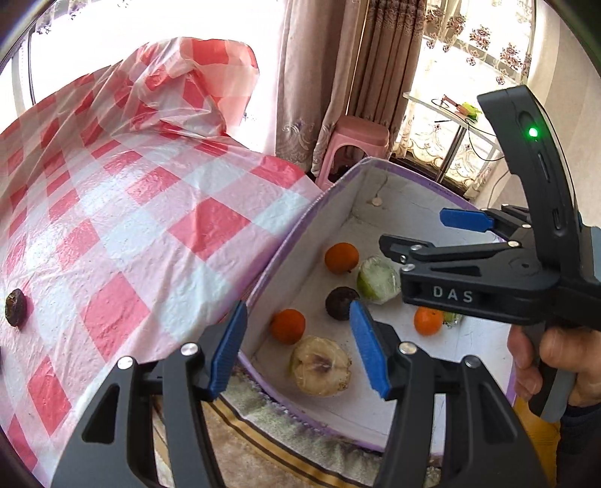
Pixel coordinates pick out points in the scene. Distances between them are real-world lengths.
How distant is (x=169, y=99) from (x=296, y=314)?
0.369m

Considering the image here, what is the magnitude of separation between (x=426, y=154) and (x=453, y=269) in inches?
71.18

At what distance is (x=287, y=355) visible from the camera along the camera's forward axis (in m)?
0.227

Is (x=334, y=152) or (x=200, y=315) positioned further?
(x=334, y=152)

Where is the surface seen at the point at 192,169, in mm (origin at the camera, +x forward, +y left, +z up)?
(240, 125, 92)

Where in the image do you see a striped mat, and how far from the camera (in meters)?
[262, 431], 0.109 meters

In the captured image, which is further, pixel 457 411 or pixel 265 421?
pixel 265 421

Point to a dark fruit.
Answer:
[14,308]

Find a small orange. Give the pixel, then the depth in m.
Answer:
[286,326], 0.217 m

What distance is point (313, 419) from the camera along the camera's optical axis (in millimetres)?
103

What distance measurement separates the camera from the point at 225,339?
0.277 feet

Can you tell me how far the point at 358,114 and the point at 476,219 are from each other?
143.6 cm

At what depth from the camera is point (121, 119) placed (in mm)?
299

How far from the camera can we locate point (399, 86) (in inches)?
39.79

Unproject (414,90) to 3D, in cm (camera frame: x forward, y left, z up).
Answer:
(104.4, -70.5, 96.2)

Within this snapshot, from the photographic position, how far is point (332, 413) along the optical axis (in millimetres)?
190

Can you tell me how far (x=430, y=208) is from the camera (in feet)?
1.006

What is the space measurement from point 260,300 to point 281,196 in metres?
0.105

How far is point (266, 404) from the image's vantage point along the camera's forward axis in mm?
129

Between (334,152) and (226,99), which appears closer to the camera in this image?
(226,99)
